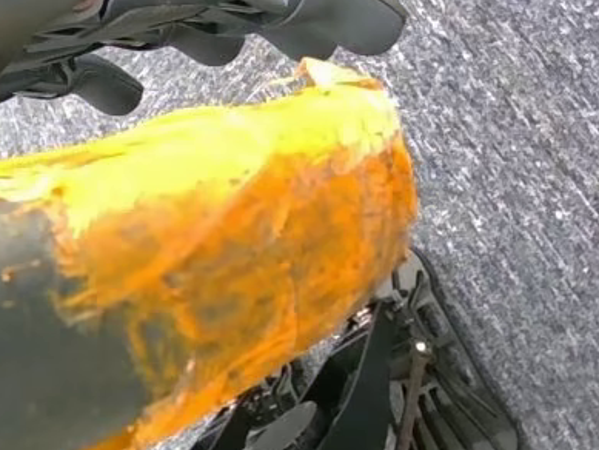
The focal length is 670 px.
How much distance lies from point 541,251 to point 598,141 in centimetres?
14.5

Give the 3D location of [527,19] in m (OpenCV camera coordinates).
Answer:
(0.285, -0.261, 0.904)

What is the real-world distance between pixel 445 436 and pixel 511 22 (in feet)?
1.762

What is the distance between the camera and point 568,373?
826mm

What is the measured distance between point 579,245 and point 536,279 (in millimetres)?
62

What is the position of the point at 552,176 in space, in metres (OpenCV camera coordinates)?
(0.304, -0.058, 0.864)

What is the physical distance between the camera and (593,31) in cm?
86.5

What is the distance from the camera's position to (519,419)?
84.6 centimetres

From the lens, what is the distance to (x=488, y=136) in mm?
910

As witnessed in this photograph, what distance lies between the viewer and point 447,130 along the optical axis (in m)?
0.937

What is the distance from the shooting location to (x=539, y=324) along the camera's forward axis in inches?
33.36

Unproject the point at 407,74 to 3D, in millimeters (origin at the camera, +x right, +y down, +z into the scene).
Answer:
(147, -210, 974)

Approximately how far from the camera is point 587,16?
870 millimetres

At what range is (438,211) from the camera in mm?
930

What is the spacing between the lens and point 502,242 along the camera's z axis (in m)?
0.882
